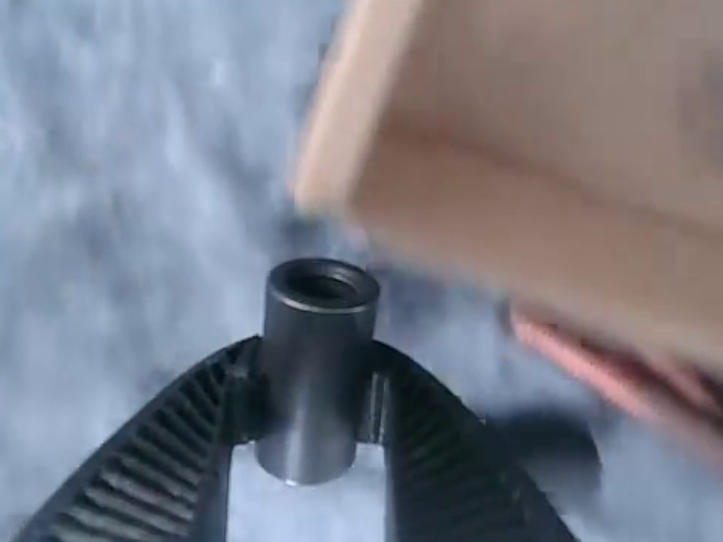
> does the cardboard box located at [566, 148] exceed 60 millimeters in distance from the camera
Yes.
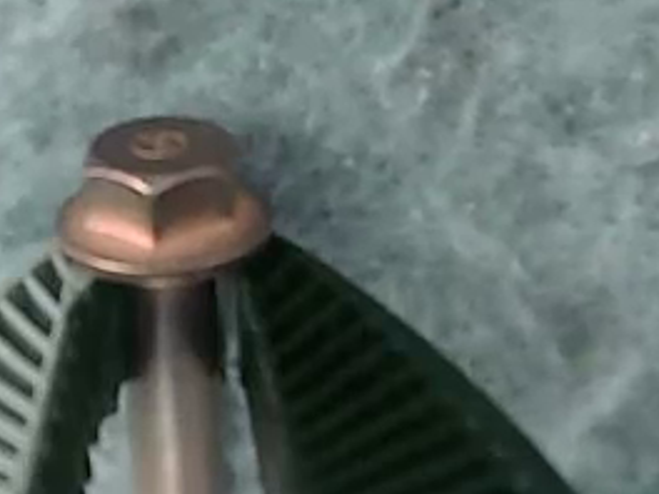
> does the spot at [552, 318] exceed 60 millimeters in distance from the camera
Yes.
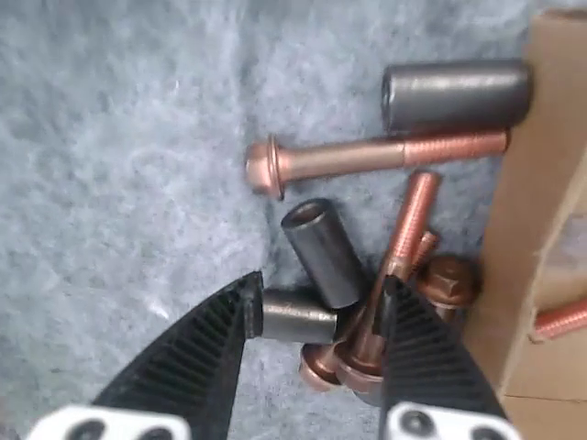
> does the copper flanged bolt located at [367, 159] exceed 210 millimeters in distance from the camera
No.
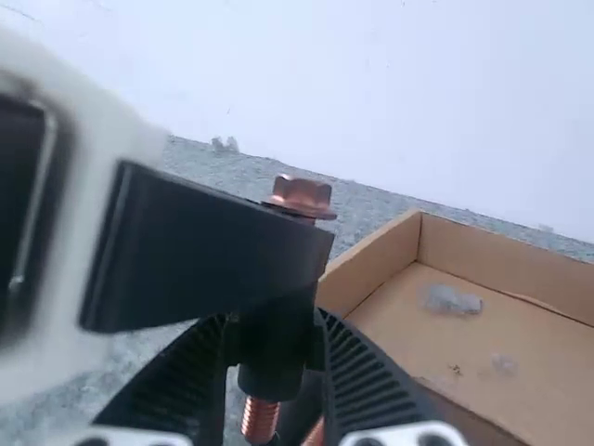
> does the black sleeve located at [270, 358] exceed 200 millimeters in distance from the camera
No.
